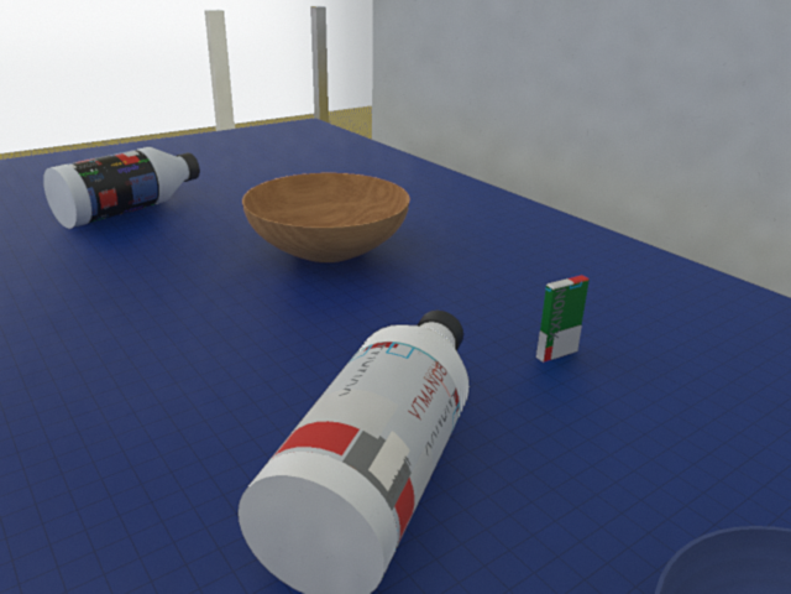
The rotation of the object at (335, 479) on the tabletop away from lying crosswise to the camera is 69 deg.
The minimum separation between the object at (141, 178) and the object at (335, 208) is 0.128 m.
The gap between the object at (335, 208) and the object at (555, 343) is 0.168 m.
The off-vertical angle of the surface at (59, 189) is 0 deg.
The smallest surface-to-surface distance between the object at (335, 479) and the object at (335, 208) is 0.140 m.
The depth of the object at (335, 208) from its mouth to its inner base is 0.046 m.
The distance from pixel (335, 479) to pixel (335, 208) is 0.435 m.
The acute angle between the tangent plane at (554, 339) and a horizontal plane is 90 deg.
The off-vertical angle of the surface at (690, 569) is 24 deg.
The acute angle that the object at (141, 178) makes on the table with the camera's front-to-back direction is 39 deg.
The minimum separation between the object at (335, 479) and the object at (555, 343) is 0.061 m.
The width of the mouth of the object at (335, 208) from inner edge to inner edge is 0.145 m.
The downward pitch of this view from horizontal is 27 deg.
